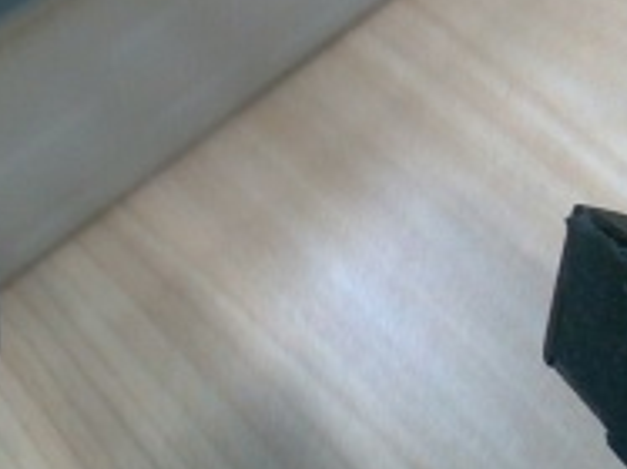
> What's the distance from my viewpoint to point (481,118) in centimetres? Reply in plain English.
Roughly 18.9 centimetres.
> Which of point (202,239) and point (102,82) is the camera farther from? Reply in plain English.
Point (202,239) lies farther out.
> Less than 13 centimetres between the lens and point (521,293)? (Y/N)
N
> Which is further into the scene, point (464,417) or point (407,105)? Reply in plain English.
Point (407,105) lies farther out.
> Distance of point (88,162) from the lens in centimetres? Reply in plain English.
About 15.3 centimetres.
